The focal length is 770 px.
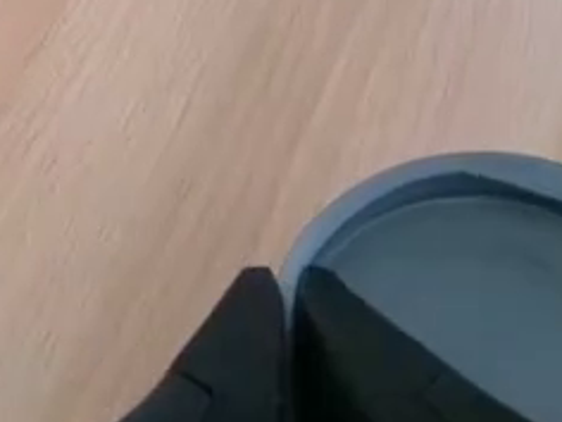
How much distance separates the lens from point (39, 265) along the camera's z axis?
0.162 m

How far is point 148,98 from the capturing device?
18.1cm

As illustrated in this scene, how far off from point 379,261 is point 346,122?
2.78 inches

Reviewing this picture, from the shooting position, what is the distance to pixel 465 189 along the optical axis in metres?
0.118

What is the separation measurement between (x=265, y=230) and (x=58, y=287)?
0.046 metres

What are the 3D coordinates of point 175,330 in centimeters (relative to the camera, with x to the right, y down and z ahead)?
(-2.2, 2.5, 15.9)

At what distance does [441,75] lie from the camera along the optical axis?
0.188m

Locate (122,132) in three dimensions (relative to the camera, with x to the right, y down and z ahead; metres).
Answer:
(-0.037, -0.018, 0.177)

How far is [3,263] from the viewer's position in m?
0.162

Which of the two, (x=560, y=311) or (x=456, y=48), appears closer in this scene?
(x=560, y=311)

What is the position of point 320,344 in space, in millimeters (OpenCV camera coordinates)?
(4, 14, 84)

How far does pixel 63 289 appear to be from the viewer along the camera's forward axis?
16.1cm

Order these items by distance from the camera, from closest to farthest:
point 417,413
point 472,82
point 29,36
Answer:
point 417,413 < point 472,82 < point 29,36

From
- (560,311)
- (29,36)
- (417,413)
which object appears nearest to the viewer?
(417,413)

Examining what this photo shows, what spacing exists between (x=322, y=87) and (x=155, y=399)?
127 mm

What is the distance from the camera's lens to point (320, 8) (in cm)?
19.5

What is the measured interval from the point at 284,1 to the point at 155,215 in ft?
0.219

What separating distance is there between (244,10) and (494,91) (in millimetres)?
64

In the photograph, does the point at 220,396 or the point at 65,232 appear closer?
the point at 220,396

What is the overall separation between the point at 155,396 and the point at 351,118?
123mm

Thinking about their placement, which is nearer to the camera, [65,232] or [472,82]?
[65,232]

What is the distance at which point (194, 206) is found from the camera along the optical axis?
17.0 centimetres

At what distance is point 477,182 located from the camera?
0.117 metres
